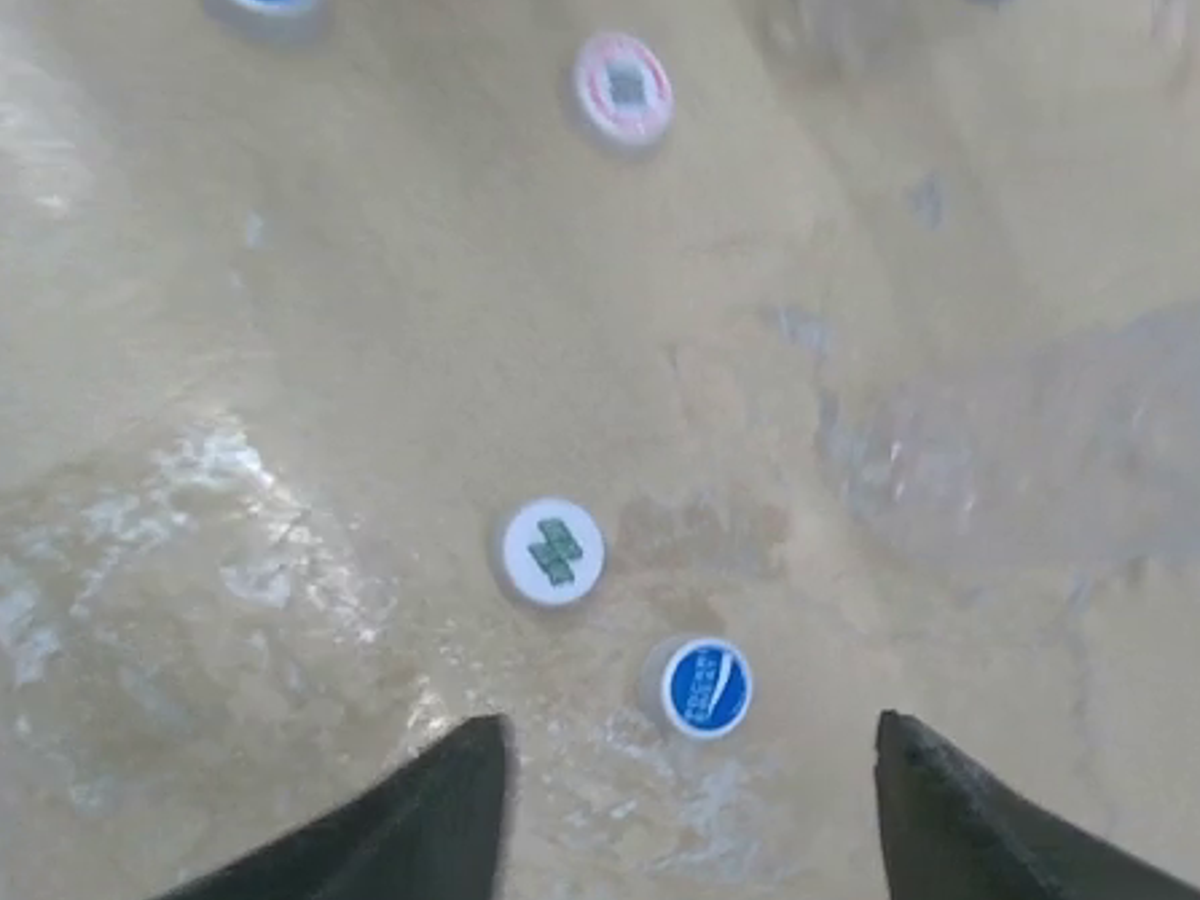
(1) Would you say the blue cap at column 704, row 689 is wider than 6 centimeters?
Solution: No.
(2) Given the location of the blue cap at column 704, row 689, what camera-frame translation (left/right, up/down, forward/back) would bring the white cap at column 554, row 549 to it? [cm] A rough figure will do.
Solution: 4 right, 4 down and 2 forward
